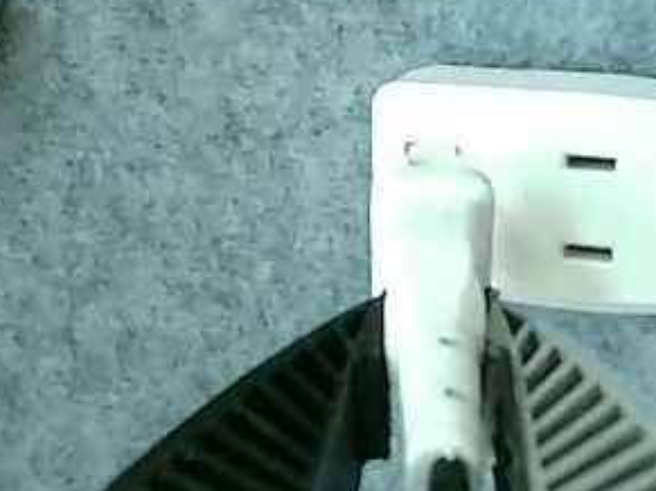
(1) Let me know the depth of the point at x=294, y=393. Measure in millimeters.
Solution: 117 mm
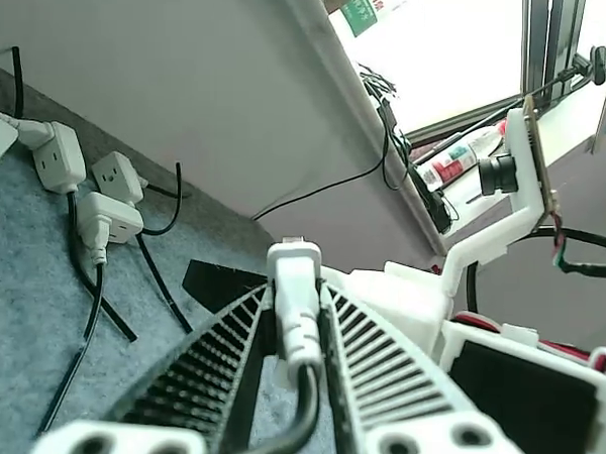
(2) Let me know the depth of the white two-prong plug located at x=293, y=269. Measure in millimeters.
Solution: 131 mm
